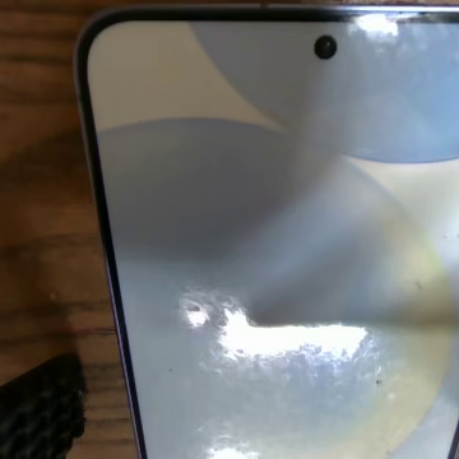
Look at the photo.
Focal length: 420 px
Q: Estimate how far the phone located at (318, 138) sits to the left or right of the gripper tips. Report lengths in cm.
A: right 1 cm
